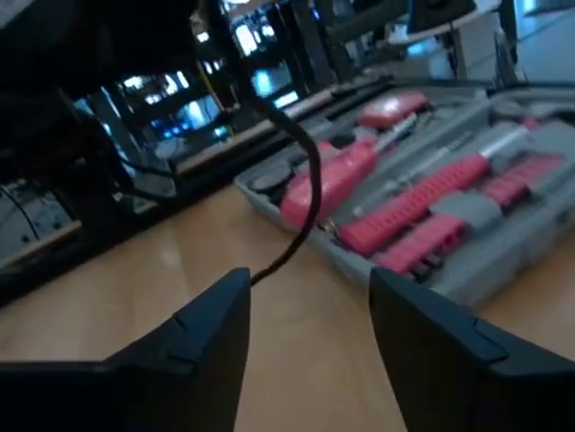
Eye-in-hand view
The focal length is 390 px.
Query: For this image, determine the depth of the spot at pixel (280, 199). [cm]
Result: 31.8
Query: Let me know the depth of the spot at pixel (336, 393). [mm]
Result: 170
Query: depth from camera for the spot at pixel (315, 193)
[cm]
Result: 23.0
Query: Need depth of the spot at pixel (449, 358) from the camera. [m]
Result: 0.067
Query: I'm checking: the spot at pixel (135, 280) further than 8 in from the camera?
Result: Yes
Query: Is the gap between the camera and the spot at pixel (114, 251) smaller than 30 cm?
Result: No
